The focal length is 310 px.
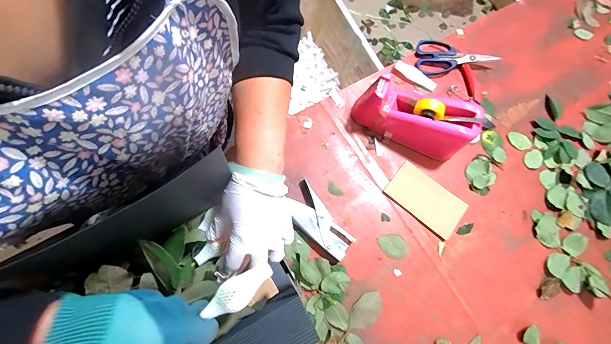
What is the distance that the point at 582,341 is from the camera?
0.527 metres

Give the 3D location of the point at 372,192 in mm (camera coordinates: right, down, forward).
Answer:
(125, 38, 574)

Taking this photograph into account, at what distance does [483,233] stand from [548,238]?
0.115m

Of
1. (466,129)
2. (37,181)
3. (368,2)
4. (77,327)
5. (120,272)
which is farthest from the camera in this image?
(368,2)

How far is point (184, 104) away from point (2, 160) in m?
0.123

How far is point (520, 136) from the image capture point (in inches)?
24.38

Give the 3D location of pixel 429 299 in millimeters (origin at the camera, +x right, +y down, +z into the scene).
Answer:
(212, 218, 533)

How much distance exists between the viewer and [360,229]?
55.8cm

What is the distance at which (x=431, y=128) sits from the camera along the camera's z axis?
524mm

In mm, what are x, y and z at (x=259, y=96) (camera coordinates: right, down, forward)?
(-55, -89, 358)

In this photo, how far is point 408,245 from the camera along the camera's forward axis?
1.810ft

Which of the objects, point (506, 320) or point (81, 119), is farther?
point (506, 320)

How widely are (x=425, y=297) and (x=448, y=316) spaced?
4.6 centimetres

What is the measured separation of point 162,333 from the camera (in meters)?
0.276

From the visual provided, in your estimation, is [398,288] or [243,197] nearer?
[243,197]

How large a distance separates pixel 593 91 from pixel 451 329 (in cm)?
57.4

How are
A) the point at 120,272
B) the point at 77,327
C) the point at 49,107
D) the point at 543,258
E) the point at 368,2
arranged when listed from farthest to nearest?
1. the point at 368,2
2. the point at 543,258
3. the point at 120,272
4. the point at 77,327
5. the point at 49,107

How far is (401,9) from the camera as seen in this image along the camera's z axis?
1.579m

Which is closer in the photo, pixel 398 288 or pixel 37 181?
pixel 37 181

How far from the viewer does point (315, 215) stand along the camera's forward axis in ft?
1.745

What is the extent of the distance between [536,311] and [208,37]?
660mm

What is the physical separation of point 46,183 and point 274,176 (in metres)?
0.212

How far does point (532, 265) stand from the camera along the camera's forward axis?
0.557 m
